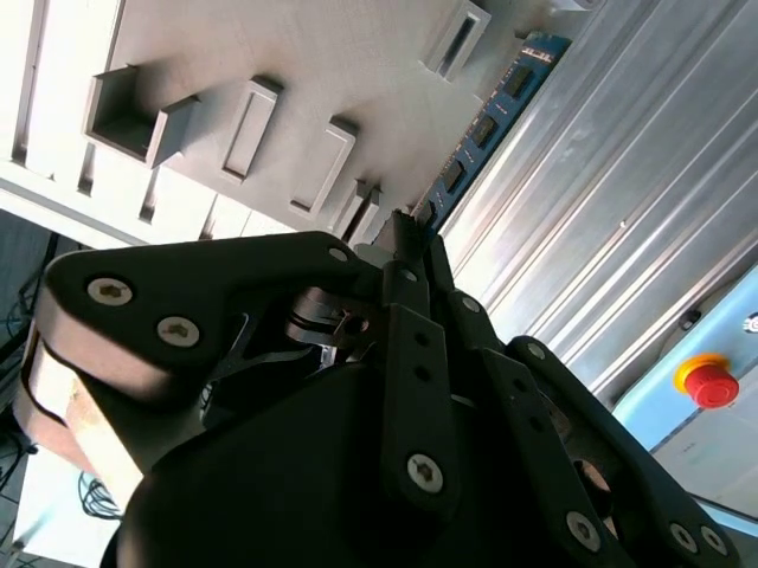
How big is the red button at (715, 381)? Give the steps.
Physical size ≈ 2.9 cm
Opposite edges: (695, 402), (727, 370)
Apparent size = √((727 − 695)² + (402 − 370)²) = 45 px
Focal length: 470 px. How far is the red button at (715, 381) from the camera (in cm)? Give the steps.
Depth = focal length × physical size ÷ apparent size = 470 × 2.9 ÷ 45 = 30.3 cm
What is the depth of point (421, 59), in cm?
25.0
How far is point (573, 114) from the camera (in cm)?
26.9
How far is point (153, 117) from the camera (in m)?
0.268
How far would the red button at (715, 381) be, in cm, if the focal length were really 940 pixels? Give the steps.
Depth = focal length × physical size ÷ apparent size = 940 × 2.9 ÷ 45 = 60.6 cm
